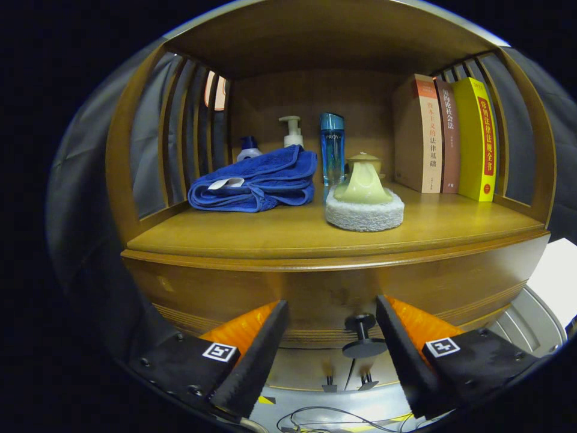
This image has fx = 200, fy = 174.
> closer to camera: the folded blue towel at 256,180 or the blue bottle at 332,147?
folded blue towel
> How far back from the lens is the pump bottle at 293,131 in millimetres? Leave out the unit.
413
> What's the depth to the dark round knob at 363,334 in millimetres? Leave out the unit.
117
